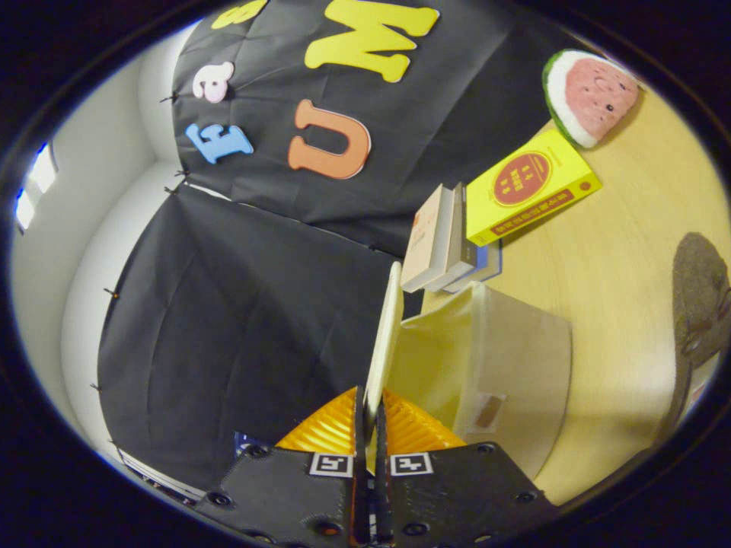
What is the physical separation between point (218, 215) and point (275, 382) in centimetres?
100.3

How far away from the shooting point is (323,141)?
742 mm

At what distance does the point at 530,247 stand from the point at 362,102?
25.80 inches

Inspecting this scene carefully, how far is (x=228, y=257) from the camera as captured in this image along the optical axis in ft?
3.535

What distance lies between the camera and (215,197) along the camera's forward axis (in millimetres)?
1130

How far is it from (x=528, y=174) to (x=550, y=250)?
0.541ft

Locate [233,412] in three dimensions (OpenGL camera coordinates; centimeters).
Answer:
(-63.8, -74.0, -84.9)

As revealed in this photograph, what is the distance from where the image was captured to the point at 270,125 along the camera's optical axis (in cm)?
70.7

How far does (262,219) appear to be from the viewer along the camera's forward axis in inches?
43.99

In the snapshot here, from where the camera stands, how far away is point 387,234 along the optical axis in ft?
3.443

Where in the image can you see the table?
[629,250]

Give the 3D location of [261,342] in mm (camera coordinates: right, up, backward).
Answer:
(-474, -354, -1003)

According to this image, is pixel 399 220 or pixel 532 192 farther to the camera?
pixel 399 220

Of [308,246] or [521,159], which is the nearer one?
[521,159]

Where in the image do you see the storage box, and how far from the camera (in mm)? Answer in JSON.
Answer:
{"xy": [493, 365], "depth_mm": 159}

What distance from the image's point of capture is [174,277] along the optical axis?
0.999 metres

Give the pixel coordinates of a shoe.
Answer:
(701, 297)

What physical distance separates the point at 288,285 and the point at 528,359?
3.372 ft

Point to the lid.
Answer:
[385, 335]

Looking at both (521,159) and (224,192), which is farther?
(224,192)

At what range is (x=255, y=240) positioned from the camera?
3.609 feet
